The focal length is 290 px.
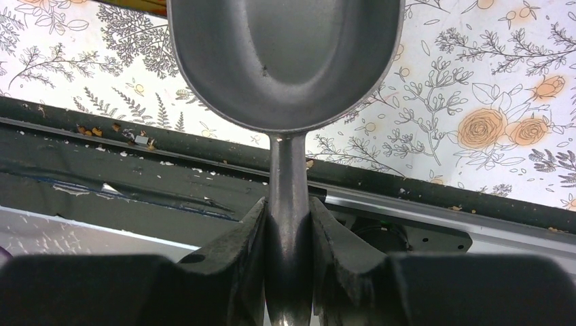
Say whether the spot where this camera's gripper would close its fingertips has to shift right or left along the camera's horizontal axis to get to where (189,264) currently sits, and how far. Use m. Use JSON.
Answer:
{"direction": "left", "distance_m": 0.023}

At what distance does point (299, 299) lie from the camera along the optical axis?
10.7 centimetres

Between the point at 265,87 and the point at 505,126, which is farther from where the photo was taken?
the point at 505,126

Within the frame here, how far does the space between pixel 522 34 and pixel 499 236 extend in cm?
21.0

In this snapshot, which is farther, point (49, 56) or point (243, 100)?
point (49, 56)

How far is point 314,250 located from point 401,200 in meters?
0.23

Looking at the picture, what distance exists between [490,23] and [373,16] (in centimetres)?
16.9

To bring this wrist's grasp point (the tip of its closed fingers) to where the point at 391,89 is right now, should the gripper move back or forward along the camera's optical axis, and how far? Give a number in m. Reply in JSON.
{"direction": "forward", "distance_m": 0.103}

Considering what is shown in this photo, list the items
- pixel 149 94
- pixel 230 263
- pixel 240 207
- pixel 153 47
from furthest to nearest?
pixel 240 207 → pixel 149 94 → pixel 153 47 → pixel 230 263

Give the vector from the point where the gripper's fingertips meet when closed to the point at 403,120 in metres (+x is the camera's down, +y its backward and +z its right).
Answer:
(-0.060, -0.117, 0.103)

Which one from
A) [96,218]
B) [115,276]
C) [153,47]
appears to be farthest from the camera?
[96,218]

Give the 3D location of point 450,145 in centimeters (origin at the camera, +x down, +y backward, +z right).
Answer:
(-1.9, -27.4, 14.9)

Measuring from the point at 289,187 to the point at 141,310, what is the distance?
0.269 ft

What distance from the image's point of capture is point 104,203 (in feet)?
1.17

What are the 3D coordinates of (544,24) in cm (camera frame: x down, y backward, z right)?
(-10.5, -21.6, 18.8)

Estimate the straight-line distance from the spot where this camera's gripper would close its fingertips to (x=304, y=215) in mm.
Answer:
34

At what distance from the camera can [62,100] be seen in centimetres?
29.2

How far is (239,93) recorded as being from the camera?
12.4 cm

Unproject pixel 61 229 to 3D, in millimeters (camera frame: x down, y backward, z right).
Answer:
(84, -391, -308)

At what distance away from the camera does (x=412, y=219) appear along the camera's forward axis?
31.7cm

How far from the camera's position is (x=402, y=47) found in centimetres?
23.5

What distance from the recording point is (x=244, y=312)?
7.5cm

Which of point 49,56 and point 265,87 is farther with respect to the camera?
point 49,56

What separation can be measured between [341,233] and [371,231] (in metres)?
0.23

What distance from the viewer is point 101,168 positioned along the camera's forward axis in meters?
0.33

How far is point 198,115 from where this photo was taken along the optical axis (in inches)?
11.20

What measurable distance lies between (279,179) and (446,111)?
8.24 inches
